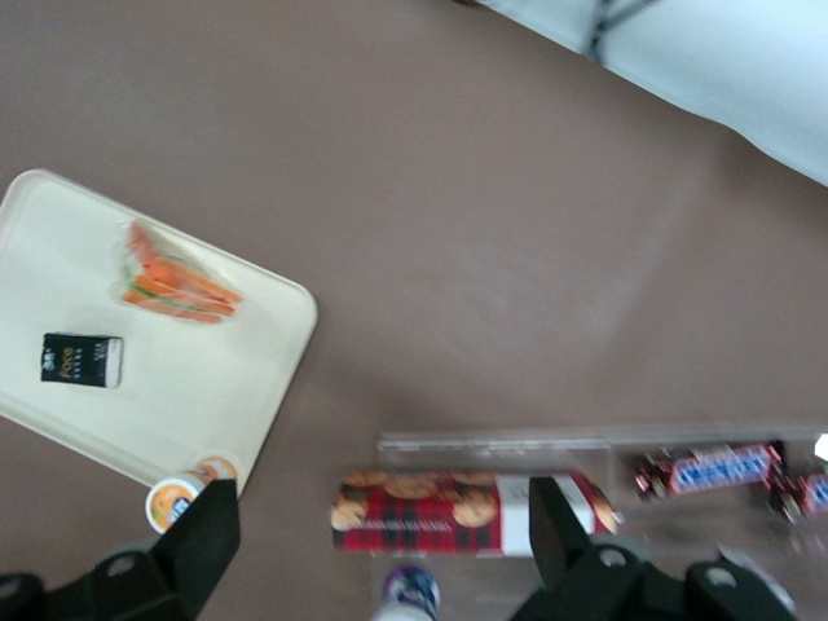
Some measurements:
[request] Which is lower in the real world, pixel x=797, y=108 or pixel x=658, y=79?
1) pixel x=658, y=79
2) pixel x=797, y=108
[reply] 1) pixel x=658, y=79
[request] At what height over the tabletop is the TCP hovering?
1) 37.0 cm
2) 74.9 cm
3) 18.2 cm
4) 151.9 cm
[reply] 1) 37.0 cm
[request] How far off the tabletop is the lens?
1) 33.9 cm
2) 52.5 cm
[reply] 2) 52.5 cm
